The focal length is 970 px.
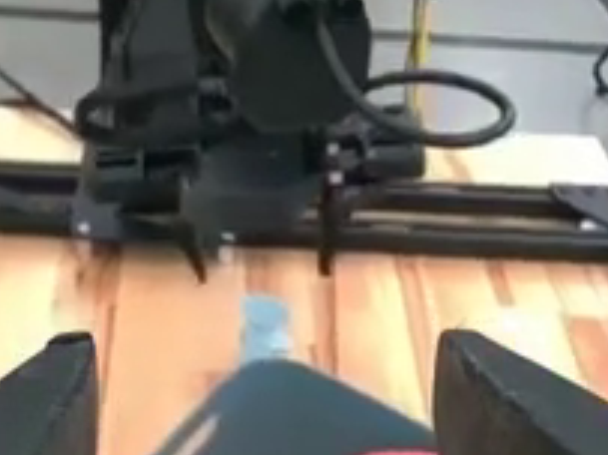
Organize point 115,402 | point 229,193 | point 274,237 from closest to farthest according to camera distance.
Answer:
point 229,193 < point 115,402 < point 274,237

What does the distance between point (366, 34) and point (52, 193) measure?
0.417 m

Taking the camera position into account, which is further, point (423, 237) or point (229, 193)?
point (423, 237)

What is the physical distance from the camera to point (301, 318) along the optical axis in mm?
698

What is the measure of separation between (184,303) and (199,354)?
0.051 m

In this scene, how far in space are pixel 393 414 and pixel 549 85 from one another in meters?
2.490

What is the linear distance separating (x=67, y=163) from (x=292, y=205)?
0.349 metres

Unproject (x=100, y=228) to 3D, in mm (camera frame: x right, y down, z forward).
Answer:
(-153, 1, 711)

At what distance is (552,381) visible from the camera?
9.4 cm

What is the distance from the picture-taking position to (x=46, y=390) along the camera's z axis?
0.085 m

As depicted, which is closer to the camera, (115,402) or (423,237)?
(115,402)

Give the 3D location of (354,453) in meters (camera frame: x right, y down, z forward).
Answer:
(0.027, 0.127, 0.554)

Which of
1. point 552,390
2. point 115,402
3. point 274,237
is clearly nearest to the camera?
point 552,390

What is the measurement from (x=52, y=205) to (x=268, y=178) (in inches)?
11.90

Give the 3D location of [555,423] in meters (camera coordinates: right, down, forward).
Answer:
(0.020, 0.016, 0.083)

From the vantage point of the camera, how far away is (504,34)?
311.8cm

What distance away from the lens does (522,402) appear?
88 mm

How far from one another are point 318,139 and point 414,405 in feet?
0.814

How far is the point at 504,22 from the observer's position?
125.08 inches

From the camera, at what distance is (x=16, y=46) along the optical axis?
2745mm

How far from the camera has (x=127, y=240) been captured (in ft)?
2.348

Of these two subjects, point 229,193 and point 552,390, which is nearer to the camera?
point 552,390

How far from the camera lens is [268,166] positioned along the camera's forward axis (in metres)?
0.480
